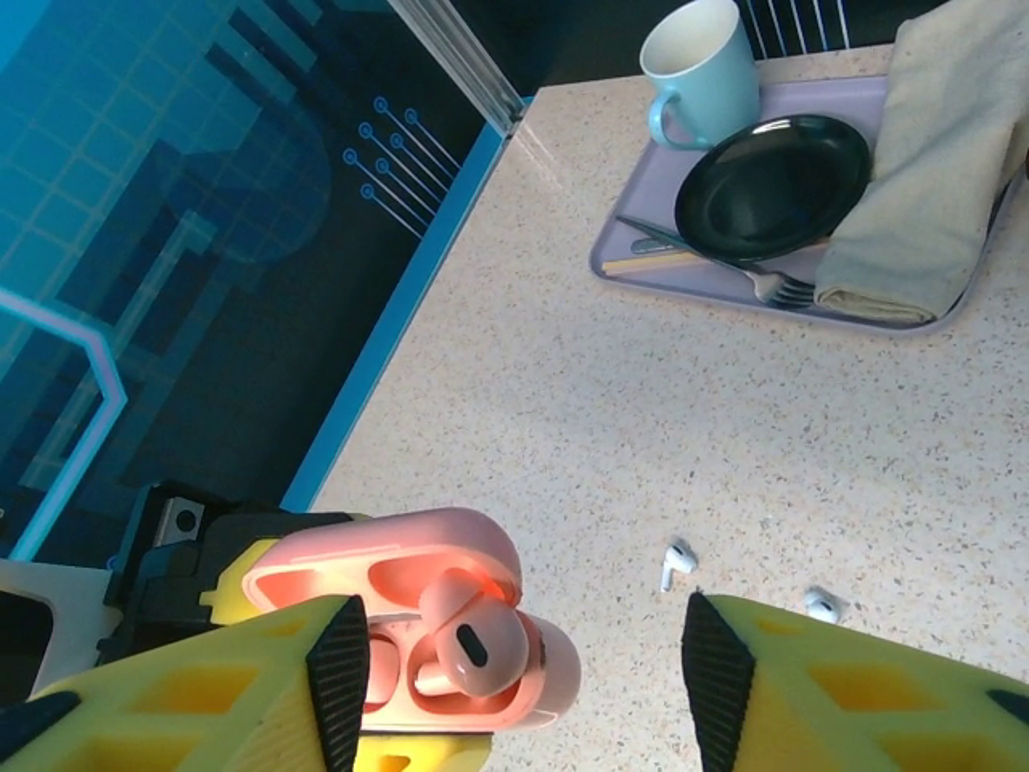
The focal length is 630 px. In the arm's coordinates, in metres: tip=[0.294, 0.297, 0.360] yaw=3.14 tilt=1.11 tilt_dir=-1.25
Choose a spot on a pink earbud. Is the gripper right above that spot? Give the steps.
Pink earbud: at (476, 631)
Spot straight below the gripper: (872, 735)
Offset right in the image ≈ -0.012 m
Offset up in the image ≈ 0.001 m
Image right, in the arm's axes = (cos(yaw), sin(yaw)) = (cos(3.14), sin(3.14)) = (-1.000, 0.002)
Image up, in the arm's axes = (-sin(yaw), cos(yaw)) = (-0.002, -1.000)
Move = offset right × image right + offset up × image up = -0.012 × (-1.000, 0.002) + 0.001 × (-0.002, -1.000) = (0.012, -0.001) m
Goal = tip + move = (0.294, 0.297) + (0.012, -0.001) = (0.306, 0.296) m
Distance to move = √(0.012² + (-0.001)²) = 0.012 m
Lined up (within 0.02 m)? 0.012 < 0.02, so yes
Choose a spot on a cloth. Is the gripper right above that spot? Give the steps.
Cloth: at (902, 256)
Spot straight below the gripper: (872, 735)
Offset right in the image ≈ 0.099 m
Offset up in the image ≈ 0.274 m
Image right, in the arm's axes = (cos(yaw), sin(yaw)) = (cos(3.14), sin(3.14)) = (-1.000, 0.002)
Image up, in the arm's axes = (-sin(yaw), cos(yaw)) = (-0.002, -1.000)
Move = offset right × image right + offset up × image up = 0.099 × (-1.000, 0.002) + 0.274 × (-0.002, -1.000) = (-0.100, -0.274) m
Goal = tip + move = (0.294, 0.297) + (-0.100, -0.274) = (0.194, 0.023) m
Distance to move = √((-0.100)² + (-0.274)²) = 0.292 m
Lined up (within 0.02 m)? 0.292 ≥ 0.02, so no
